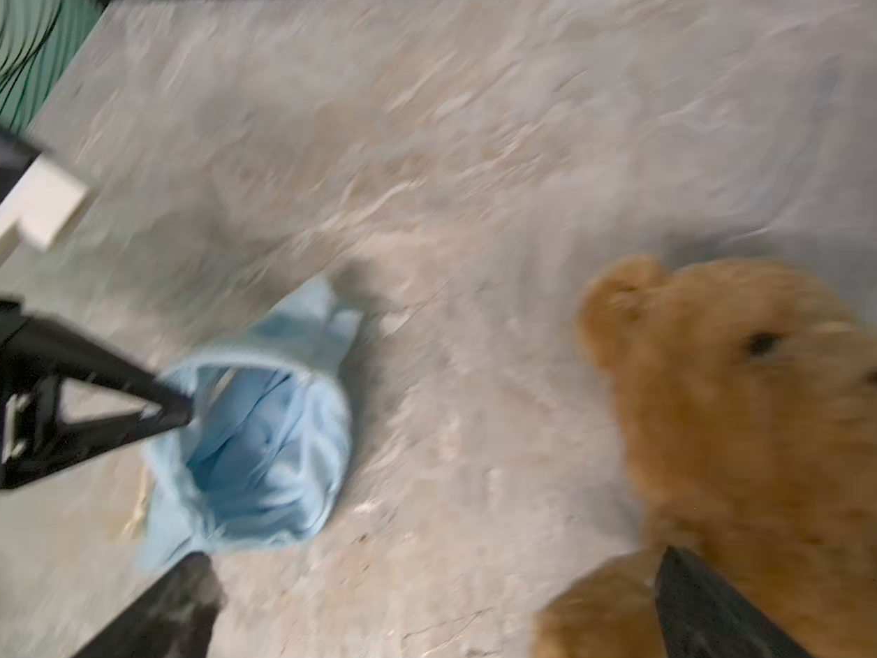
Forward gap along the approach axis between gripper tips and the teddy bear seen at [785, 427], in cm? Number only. 6.4
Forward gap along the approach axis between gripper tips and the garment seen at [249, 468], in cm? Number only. 16.3
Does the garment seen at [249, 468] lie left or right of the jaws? left
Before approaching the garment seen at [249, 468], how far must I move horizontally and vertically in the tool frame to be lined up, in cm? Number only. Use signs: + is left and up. 11.4, -13.1
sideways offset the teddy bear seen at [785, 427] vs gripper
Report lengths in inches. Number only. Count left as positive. -4.8
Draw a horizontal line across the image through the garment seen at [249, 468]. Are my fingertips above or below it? below
